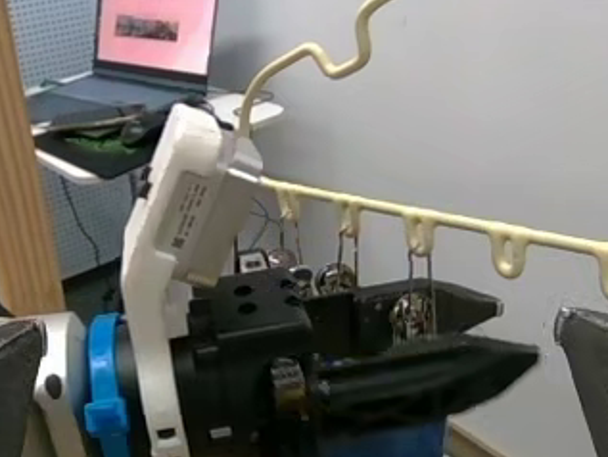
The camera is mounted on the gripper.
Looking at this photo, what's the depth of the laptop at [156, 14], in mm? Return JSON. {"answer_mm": 1422}
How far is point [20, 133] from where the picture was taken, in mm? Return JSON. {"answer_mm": 455}
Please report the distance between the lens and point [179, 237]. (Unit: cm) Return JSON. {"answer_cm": 20.6}
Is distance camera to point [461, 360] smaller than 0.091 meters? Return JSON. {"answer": false}
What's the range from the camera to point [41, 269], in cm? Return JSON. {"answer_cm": 48.5}
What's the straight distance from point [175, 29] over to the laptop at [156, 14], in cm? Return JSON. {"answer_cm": 6.1}
